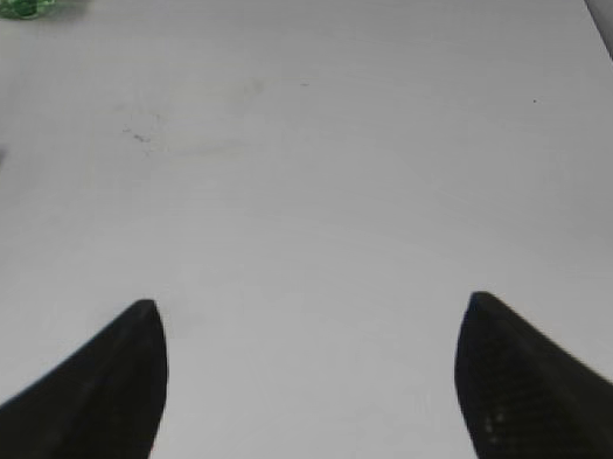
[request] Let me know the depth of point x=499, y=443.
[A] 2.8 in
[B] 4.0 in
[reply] [B] 4.0 in
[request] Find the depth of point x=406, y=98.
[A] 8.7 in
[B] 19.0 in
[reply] [B] 19.0 in
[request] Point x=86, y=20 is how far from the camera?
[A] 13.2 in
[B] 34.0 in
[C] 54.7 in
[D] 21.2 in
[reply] [D] 21.2 in
